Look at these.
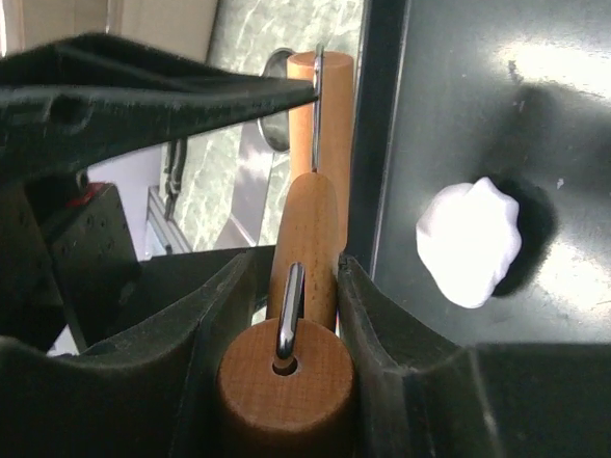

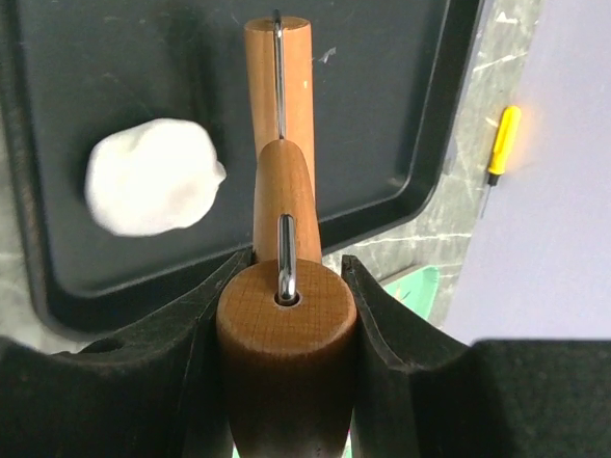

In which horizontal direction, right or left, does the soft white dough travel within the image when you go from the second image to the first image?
Right

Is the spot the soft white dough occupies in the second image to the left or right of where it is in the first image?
Left

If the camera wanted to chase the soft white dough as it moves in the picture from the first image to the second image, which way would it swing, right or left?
Left

